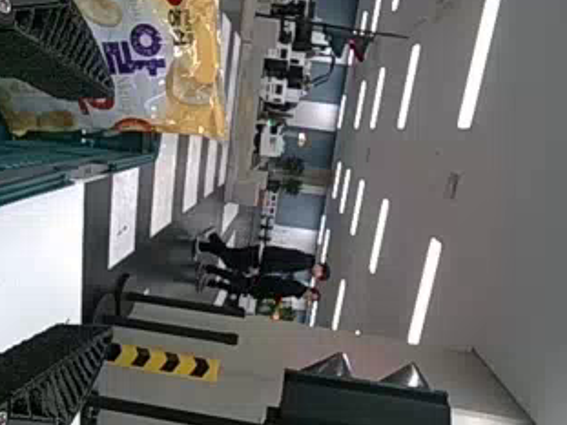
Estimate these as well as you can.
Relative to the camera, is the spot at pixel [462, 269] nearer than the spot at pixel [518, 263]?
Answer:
Nope
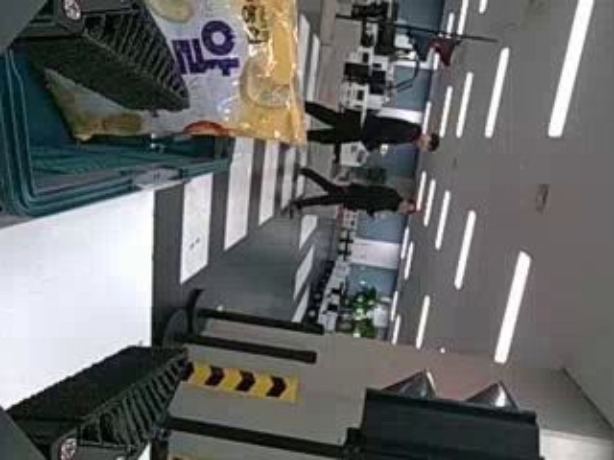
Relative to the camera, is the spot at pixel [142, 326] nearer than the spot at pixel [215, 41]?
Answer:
Nope
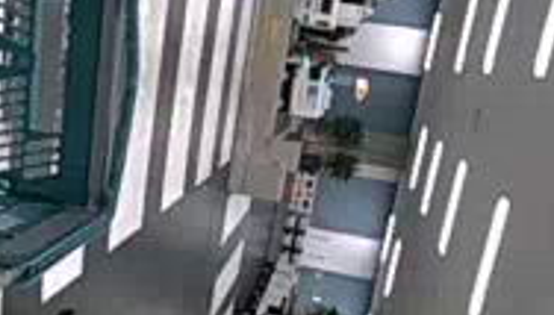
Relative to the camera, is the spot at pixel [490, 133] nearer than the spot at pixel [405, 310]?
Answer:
Yep
